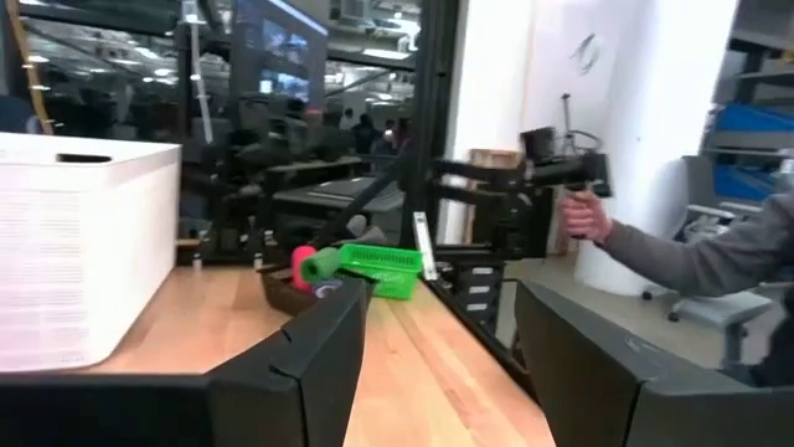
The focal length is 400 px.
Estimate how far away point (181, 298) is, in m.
0.60
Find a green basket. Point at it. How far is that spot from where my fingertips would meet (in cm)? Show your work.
Where the fingertips would meet: pixel (437, 297), depth ≈ 11.0 cm
Green basket: pixel (379, 268), depth ≈ 59.0 cm
Ahead = object depth - fingertip depth = 59.0 - 11.0 = 48.0 cm
Right of the fingertips ≈ -4.2 cm
Down from the fingertips ≈ 4.1 cm
Straight-line distance = √(ahead² + right² + down²) = √(48.0² + (-4.2)² + 4.1²) = 48.4 cm
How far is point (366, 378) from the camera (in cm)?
41.3
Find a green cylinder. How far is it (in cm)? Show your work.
Location: (320, 265)
Edges: (301, 276), (340, 256)
Apparent size = √((340 - 301)² + (276 - 256)²) = 44 px
Physical size ≈ 6.0 cm
Depth = focal length × physical size / apparent size = 400 × 6.0 / 44 = 54.5 cm
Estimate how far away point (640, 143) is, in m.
2.39
